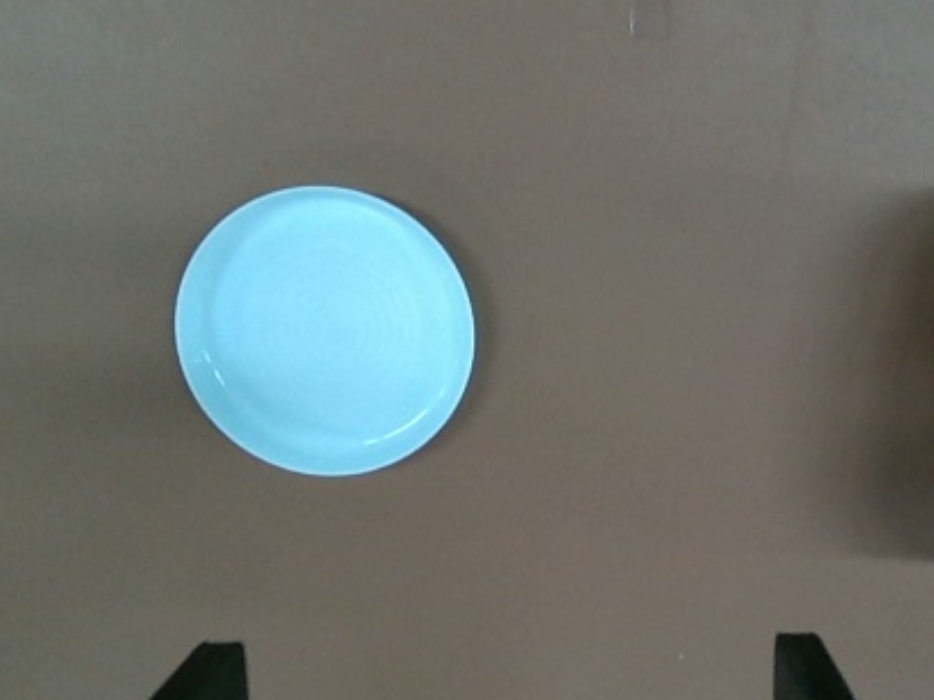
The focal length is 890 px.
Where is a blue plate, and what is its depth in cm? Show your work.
Location: (323, 307)
Opposite edges: (219, 225), (430, 436)
Apparent span = √((430 - 219)² + (436 - 225)²) = 298 px
True span ≈ 18.5 cm
Distance = focal length · true span / apparent span = 890 · 18.5 / 298 = 55.3 cm
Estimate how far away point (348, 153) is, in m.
0.550
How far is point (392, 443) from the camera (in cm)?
57.8
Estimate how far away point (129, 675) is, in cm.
61.9
